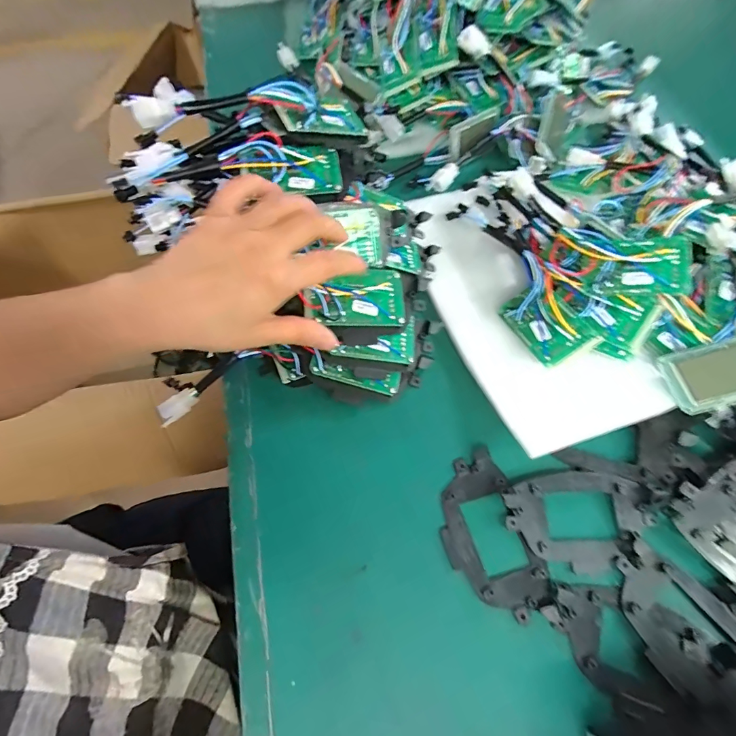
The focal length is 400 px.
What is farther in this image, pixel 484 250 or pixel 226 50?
pixel 226 50

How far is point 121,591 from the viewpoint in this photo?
28.9cm

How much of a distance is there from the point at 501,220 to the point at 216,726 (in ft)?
1.715

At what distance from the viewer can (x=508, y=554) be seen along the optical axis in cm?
30.0

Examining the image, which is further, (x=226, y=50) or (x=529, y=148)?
(x=226, y=50)

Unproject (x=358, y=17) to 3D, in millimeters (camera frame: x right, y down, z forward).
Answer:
(-12, -467, 540)

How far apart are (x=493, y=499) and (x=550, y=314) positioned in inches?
6.64

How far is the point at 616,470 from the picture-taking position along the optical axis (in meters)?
0.325

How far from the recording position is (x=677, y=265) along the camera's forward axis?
0.330 m

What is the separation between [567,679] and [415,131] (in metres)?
0.544

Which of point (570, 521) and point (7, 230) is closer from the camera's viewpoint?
point (570, 521)

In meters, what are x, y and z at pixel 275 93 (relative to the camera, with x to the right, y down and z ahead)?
(-0.075, -0.223, 0.329)

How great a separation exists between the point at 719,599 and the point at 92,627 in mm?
431

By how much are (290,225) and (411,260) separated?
0.509 ft

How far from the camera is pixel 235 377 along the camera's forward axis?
0.358 metres

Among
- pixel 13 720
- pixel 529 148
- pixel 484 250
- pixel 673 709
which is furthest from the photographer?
pixel 529 148

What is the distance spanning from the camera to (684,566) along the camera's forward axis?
299mm

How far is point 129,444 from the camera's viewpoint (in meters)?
0.716

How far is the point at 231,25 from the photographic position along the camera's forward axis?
2.129 feet

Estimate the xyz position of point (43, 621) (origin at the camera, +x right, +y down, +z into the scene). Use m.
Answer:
(-0.190, 0.148, 0.237)

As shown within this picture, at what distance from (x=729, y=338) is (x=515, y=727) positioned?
13.34 inches

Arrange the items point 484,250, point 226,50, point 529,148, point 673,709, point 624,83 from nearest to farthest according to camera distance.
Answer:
point 673,709 → point 484,250 → point 529,148 → point 624,83 → point 226,50

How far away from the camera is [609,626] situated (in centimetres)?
28.0
